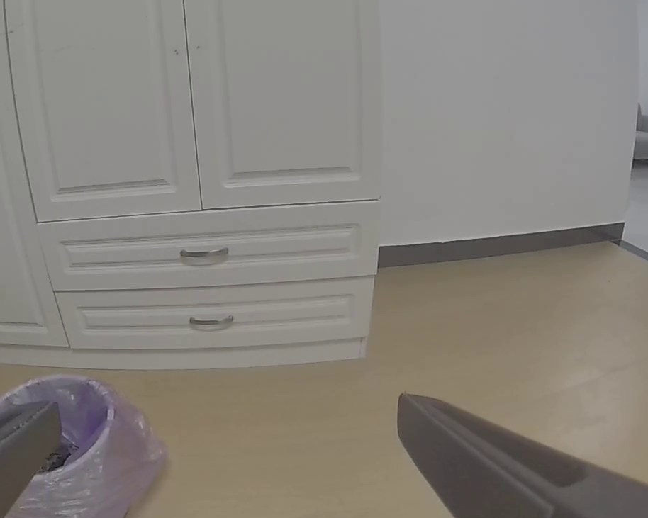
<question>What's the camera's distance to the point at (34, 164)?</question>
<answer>approximately 61.8 centimetres</answer>
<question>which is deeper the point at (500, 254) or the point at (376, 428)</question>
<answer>the point at (500, 254)</answer>
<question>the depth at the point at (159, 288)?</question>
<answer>approximately 80.2 centimetres</answer>
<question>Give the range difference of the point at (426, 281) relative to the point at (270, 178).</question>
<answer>approximately 70.8 centimetres</answer>
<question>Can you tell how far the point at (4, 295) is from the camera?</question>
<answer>approximately 71.9 centimetres</answer>
